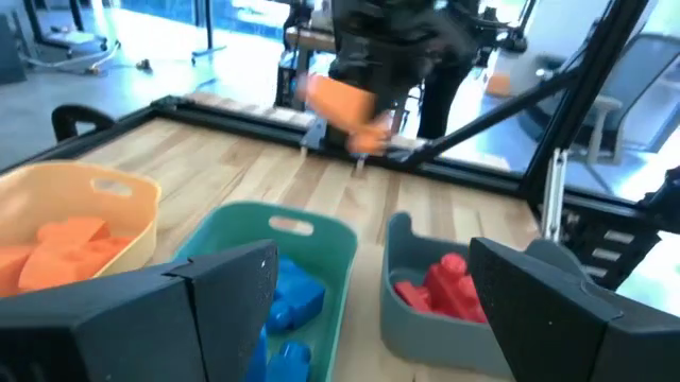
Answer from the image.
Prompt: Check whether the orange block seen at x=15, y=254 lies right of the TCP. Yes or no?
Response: No

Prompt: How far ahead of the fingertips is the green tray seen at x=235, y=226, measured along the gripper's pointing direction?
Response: Looks like 22.5 cm.

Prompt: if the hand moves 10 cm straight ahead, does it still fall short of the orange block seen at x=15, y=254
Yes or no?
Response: Yes

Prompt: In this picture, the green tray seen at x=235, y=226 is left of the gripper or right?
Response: It's left for the green tray seen at x=235, y=226.

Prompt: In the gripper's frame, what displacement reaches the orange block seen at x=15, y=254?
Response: The gripper should go 30.9 cm to the left, 10.2 cm down and 17.4 cm forward.

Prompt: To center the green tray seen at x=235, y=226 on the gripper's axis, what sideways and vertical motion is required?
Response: To line the gripper up with the green tray seen at x=235, y=226 in its own frame, it should move 12.3 cm to the left and 9.7 cm down.

